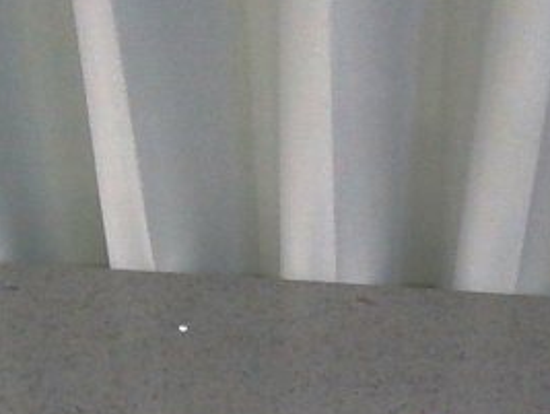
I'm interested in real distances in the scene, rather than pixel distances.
Input: dist the spot at (91, 229) to the spot at (380, 36)? Tell me briefly.
Output: Looks like 303 mm.
Input: Check the photo: how much farther is the spot at (186, 186) than the spot at (332, 400)? Tell me briefly.
Output: Roughly 144 mm farther from the camera.
Input: What's the range from the camera to the spot at (340, 15)? Tell me briefly.
Output: It's 574 mm away.
Input: How far are the spot at (340, 15) and the spot at (332, 400) from each other? Tell me briefly.
Output: My estimate is 259 mm.
